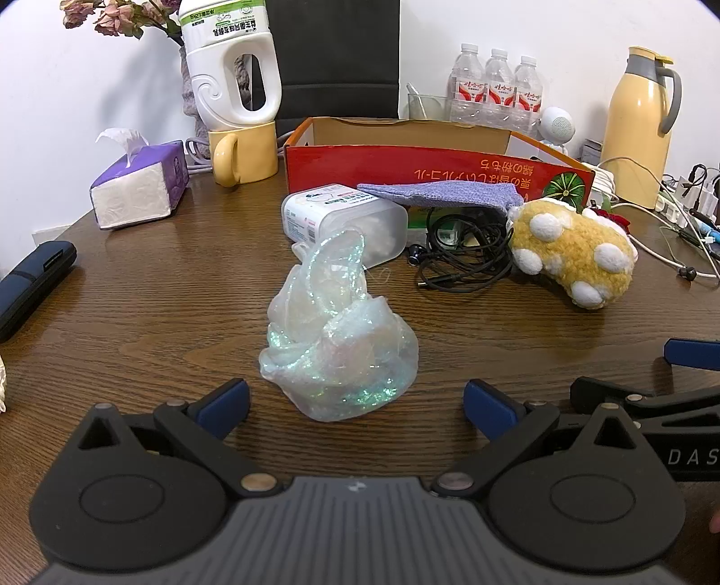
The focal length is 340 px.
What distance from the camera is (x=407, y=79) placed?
0.564 m

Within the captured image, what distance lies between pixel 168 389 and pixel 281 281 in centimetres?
11.1

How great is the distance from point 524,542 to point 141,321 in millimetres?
244

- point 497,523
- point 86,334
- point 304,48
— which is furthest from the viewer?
point 304,48

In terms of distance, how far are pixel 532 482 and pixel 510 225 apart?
21.2 centimetres

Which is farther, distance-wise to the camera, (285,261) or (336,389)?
(285,261)

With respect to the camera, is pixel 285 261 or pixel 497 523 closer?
pixel 497 523

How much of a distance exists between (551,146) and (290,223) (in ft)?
2.018

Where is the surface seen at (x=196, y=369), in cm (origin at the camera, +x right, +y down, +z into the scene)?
(-9.2, 3.8, 17.2)

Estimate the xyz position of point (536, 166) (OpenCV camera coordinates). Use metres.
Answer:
(0.179, -0.136, 0.286)

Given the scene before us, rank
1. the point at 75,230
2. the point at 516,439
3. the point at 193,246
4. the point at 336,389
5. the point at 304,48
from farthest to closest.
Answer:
the point at 304,48 > the point at 75,230 > the point at 193,246 > the point at 336,389 > the point at 516,439

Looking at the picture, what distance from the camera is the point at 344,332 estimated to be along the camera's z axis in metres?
0.120

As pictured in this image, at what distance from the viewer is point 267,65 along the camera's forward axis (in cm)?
35.9

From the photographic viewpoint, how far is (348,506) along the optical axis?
0.171ft

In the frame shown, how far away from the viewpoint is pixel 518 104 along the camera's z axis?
0.530 metres

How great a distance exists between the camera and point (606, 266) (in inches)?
7.06

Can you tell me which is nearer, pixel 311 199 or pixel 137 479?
pixel 137 479

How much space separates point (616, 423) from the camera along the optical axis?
70 mm

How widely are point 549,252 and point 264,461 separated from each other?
0.218m

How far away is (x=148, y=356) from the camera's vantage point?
0.581 ft

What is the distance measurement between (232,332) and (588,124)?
0.842m

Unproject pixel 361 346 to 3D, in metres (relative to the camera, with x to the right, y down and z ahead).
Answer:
(0.001, 0.016, 0.123)

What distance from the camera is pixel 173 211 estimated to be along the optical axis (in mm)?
355
